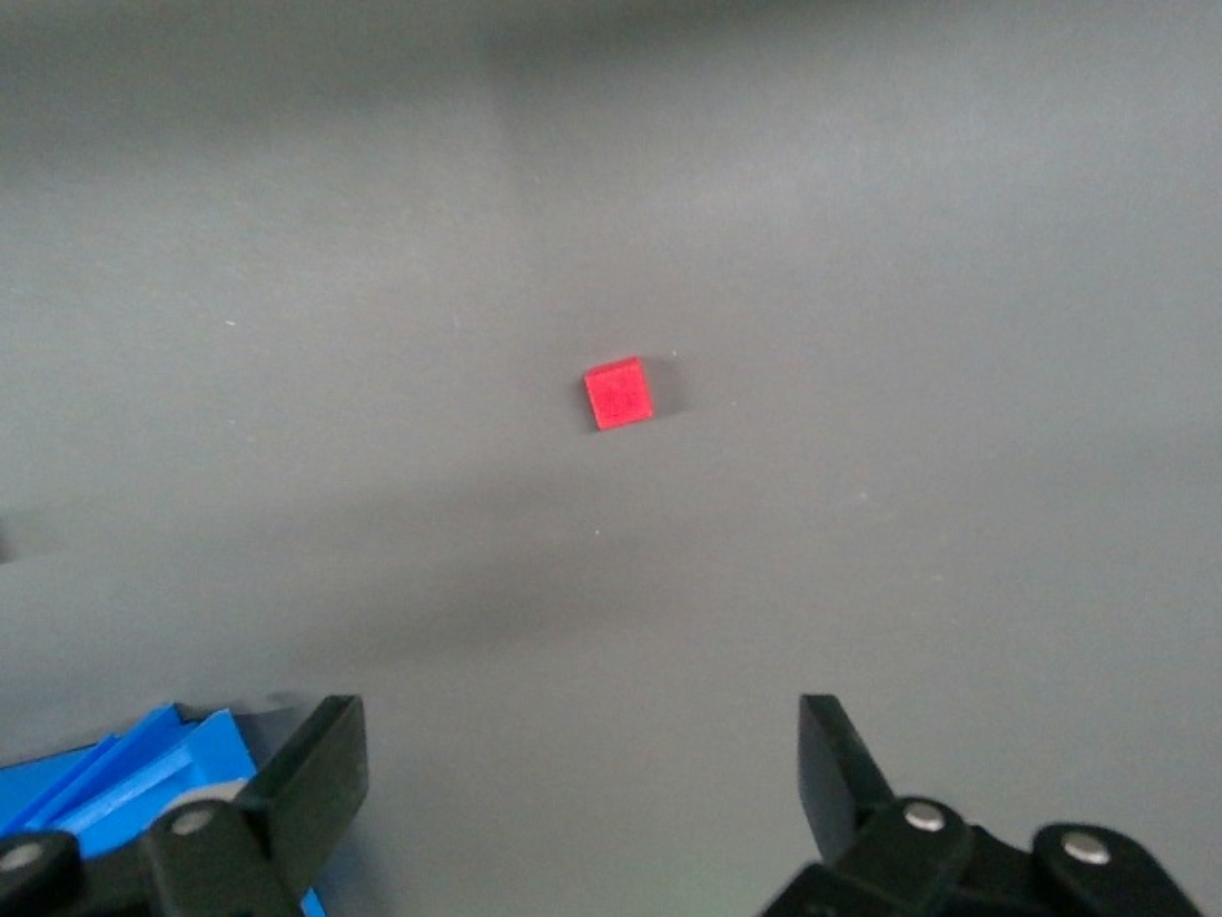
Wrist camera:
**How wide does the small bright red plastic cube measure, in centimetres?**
3.9 cm.

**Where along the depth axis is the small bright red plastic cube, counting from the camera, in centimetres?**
48.5 cm.

